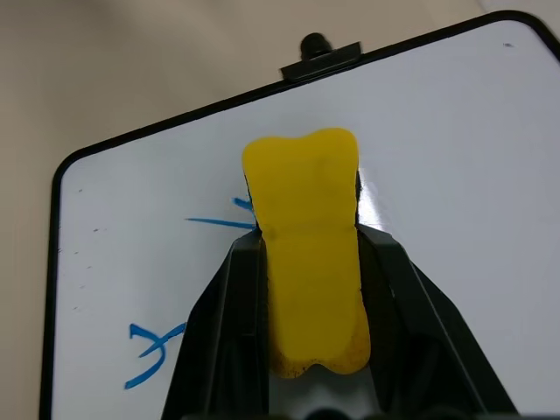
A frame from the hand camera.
Point (51,240) closer than 6.3 centimetres to the lens?
=> No.
depth of the eraser at (311,236)
=> Around 9.0 centimetres.
Can you see whether point (383,269) or point (289,166) is farther from the camera?
=> Point (289,166).
Work out how far point (402,226) is from the camera's viewpoint.
=> Around 11.4 centimetres.
Compared with point (44,224), is point (402,202) farther from the camera?
=> No.
Is the gap between the camera and point (92,278) smaller than 30 centimetres?
=> Yes.
